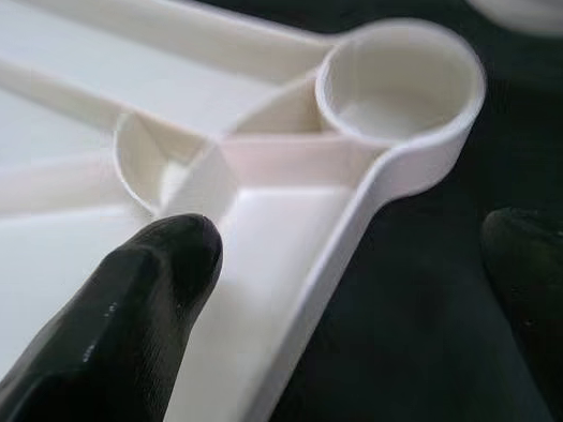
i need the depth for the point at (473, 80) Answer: Roughly 12 cm
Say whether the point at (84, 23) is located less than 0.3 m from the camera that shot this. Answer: Yes
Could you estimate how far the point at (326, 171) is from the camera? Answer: Roughly 14 cm
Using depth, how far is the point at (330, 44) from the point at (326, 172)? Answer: Roughly 5 cm
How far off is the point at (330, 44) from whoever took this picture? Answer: Roughly 15 cm
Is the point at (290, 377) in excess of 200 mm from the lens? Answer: No
